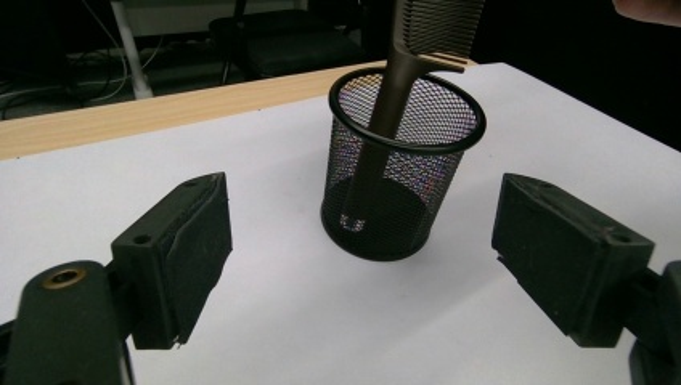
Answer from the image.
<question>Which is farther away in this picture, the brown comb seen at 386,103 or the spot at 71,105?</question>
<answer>Farther: the spot at 71,105</answer>
